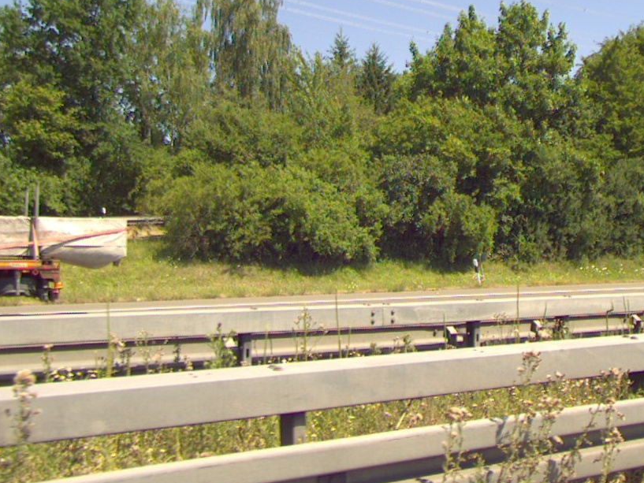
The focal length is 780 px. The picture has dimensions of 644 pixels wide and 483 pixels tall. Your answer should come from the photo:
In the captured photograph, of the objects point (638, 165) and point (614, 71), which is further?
point (614, 71)

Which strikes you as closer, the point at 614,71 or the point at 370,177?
the point at 370,177

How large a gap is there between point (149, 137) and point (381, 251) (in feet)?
76.0

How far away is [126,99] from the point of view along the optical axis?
52.9 meters

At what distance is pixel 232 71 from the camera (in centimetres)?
5010

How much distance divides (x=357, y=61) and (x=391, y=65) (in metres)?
2.92

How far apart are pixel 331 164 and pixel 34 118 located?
18.1 meters

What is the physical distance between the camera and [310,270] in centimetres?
2846

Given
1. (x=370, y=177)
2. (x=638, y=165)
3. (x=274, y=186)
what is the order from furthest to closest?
(x=638, y=165) → (x=370, y=177) → (x=274, y=186)

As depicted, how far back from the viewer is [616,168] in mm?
36256

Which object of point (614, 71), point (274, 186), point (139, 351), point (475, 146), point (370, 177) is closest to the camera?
point (139, 351)

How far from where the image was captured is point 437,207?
30.9 m

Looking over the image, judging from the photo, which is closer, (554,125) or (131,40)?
(554,125)

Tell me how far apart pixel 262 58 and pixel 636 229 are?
1028 inches

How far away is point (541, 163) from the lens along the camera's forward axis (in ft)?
110

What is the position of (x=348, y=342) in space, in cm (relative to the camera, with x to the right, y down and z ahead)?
(19, 70, 563)

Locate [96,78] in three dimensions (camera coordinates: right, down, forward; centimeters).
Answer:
(-1286, -899, 4485)

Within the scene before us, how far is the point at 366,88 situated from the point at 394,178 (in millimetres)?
33102

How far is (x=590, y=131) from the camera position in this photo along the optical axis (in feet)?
123

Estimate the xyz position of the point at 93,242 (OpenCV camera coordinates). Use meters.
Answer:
(-4.45, 0.01, 15.39)

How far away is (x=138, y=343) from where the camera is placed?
538 centimetres

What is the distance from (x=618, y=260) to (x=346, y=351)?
33.8 meters

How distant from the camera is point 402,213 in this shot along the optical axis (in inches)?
1221
